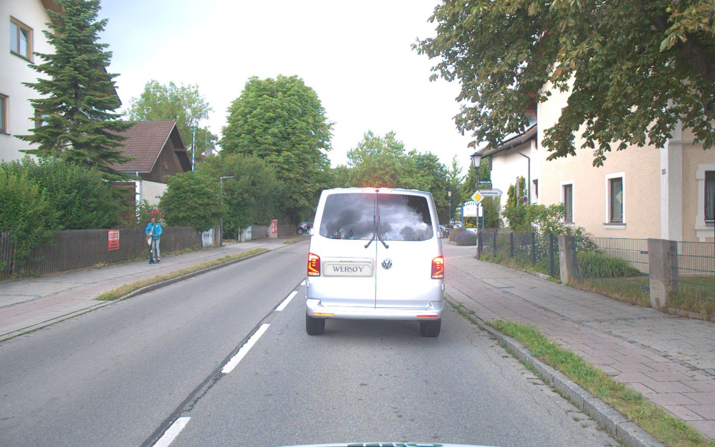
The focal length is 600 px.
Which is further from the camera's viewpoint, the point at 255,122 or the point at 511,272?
the point at 255,122

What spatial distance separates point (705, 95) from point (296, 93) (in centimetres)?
4780

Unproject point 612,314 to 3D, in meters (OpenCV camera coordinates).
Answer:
(4.00, 1.45, 9.67)

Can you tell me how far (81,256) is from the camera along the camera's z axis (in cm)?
1668

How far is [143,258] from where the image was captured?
70.7ft

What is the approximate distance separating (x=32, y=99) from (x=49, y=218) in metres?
10.6

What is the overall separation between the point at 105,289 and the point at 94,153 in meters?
8.82

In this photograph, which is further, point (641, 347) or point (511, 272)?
point (511, 272)

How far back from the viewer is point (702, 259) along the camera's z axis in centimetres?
1615

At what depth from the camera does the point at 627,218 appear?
1836cm

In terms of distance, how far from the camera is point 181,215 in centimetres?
2820

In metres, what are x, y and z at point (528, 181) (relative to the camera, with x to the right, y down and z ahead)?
(11.90, -2.64, 43.24)

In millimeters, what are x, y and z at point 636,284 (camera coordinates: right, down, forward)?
(5946, 1337, 13085)

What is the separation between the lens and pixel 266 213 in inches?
1933

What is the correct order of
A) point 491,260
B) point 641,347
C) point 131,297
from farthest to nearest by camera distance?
point 491,260
point 131,297
point 641,347

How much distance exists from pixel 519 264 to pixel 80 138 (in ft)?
49.3

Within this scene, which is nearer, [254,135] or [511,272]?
[511,272]

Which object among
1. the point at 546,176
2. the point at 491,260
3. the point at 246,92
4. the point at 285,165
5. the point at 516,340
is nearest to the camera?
the point at 516,340

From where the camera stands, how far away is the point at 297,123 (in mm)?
54783

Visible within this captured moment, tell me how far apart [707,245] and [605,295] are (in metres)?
6.31

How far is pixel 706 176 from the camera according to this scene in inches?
648

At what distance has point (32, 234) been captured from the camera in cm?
1401

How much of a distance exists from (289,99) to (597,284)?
46531 mm
